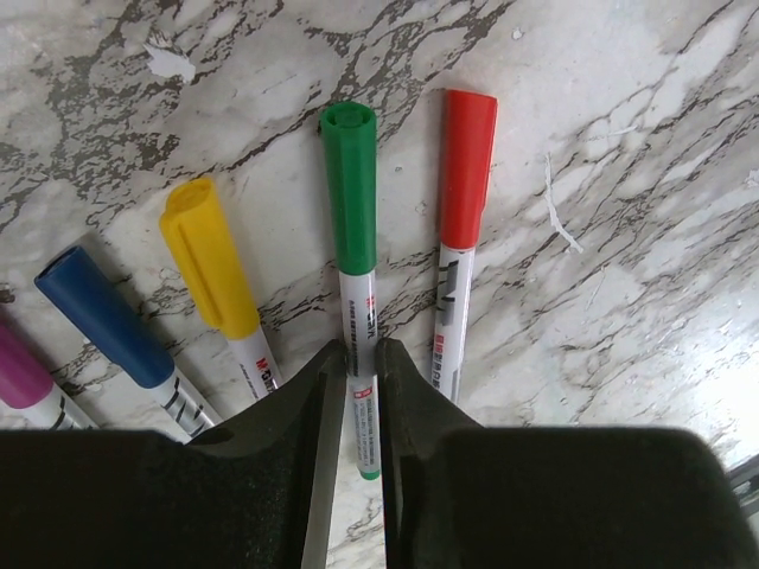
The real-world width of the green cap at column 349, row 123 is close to 0.011 meters.
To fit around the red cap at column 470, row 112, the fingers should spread 0.011 meters.
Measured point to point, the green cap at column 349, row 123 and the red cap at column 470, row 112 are 0.029 meters apart.
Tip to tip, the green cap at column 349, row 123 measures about 0.043 meters.
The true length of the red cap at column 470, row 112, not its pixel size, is 0.041 meters.
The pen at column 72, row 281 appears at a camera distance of 0.102 meters.
